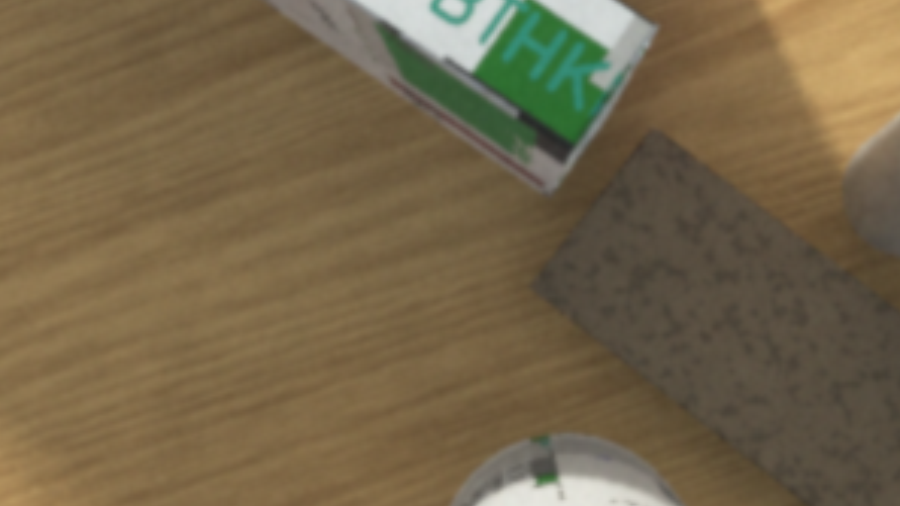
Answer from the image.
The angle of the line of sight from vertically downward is 3°.
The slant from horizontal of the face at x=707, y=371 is 0°.
